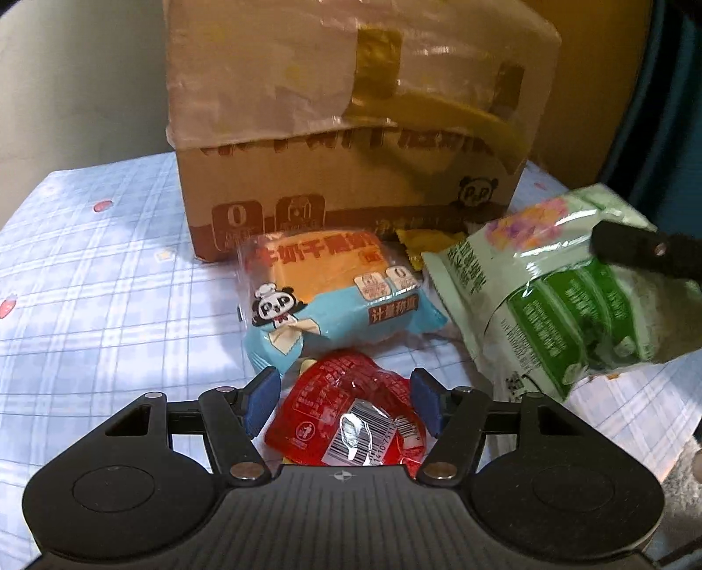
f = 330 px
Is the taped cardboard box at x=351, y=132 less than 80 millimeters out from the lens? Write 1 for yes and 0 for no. 0
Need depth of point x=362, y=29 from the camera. Depth: 139 millimeters.
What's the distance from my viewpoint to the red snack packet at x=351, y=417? It's roughly 147 millimeters from the lens.
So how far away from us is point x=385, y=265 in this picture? Around 193 millimeters.
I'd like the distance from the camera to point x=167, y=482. About 51 millimeters.
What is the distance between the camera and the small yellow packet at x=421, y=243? That's 255 millimeters.
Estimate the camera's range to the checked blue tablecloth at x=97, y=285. Roughly 207 millimeters from the viewpoint.
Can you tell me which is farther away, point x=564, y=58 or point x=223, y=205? Point x=564, y=58 is further.
